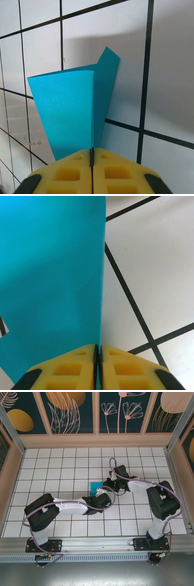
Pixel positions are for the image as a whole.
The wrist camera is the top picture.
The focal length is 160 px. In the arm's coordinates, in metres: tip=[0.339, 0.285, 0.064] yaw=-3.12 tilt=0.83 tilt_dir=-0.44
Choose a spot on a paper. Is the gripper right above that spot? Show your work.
Paper: at (69, 109)
Where the gripper would land: (136, 134)
Error right in the picture ≈ -0.035 m
Error up in the picture ≈ 0.022 m
Picture right, in the arm's axes = (cos(yaw), sin(yaw)) = (cos(-3.12), sin(-3.12)) = (-1.000, -0.022)
Picture up, in the arm's axes = (-sin(yaw), cos(yaw)) = (0.022, -1.000)
Move = error right · picture right + error up · picture up = -0.035 · (-1.000, -0.022) + 0.022 · (0.022, -1.000) = (0.035, -0.021) m
Target = tip + move = (0.339, 0.285) + (0.035, -0.021) = (0.374, 0.264) m
Distance to move = √(0.035² + (-0.021)²) = 0.041 m
Lined up (within 0.02 m)? 0.041 ≥ 0.02, so no
